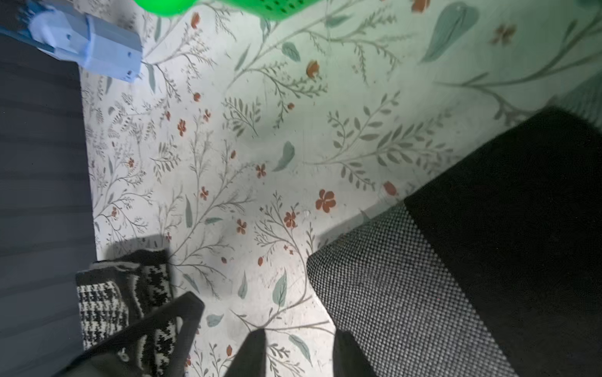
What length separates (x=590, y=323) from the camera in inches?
3.90

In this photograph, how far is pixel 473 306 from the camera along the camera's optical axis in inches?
4.72

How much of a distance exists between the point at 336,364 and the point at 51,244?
0.557 m

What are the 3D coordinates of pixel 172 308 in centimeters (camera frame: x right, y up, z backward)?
(-8.3, -7.2, -16.6)

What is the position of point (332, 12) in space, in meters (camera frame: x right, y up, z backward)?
(0.023, 0.119, -0.192)

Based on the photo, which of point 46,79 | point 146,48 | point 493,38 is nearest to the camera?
point 493,38

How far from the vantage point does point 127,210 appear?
1.237 feet

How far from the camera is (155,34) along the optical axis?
326mm

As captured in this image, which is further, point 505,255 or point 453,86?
point 453,86

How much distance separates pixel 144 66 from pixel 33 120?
266 millimetres

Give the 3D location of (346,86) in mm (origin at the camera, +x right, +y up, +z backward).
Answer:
(33, 68, -187)

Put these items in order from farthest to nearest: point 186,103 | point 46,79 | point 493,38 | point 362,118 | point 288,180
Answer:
point 46,79
point 186,103
point 288,180
point 362,118
point 493,38

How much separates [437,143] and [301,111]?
10.3cm

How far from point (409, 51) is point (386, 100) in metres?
0.029

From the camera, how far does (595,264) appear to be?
0.323 ft

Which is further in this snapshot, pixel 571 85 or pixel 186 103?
pixel 186 103

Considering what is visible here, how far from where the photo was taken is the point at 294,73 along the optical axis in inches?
8.31

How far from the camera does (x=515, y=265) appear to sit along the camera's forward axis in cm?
11.2

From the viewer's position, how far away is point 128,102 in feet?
1.215

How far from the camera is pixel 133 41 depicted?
0.334m

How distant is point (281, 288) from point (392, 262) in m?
0.112

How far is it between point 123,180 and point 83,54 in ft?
0.504

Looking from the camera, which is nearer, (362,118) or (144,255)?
(362,118)
